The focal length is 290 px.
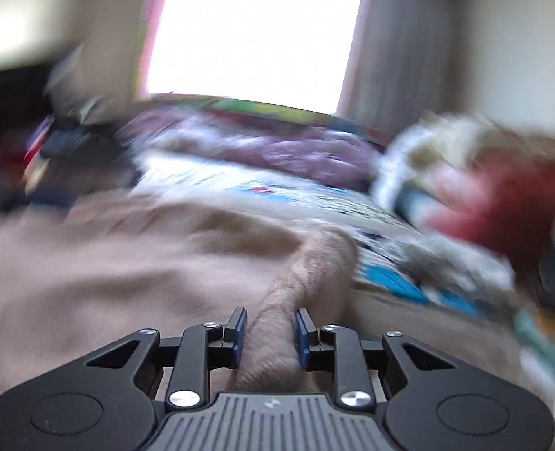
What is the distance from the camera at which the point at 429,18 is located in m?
1.498

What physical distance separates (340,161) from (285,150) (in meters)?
0.315

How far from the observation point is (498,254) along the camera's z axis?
518 millimetres

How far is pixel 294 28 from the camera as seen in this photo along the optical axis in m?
1.747

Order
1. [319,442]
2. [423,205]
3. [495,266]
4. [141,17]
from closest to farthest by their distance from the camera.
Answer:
[319,442] < [495,266] < [423,205] < [141,17]

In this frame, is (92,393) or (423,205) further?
(423,205)

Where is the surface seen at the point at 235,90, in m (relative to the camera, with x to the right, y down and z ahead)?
(-0.288, -0.943, 1.874)

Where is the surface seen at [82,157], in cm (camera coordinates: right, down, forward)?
(-40.7, -15.1, 50.6)

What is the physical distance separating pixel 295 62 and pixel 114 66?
1.384 meters

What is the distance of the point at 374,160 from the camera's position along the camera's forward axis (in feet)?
4.963

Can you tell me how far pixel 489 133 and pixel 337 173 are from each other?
0.897 metres

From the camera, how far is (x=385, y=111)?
1.778m

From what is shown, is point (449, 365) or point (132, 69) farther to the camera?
point (132, 69)

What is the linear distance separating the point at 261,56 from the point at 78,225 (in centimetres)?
192.6

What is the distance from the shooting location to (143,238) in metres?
0.322

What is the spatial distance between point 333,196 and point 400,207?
0.250m

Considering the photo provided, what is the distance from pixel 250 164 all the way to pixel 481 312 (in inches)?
51.60

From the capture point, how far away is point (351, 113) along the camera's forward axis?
1.844 meters

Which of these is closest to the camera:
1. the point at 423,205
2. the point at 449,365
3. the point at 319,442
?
the point at 319,442

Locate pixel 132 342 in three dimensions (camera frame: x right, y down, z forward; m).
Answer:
(-0.045, 0.036, 0.078)

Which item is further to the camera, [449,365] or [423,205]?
[423,205]

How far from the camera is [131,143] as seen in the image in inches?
21.45

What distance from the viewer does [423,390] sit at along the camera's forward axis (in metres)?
0.052
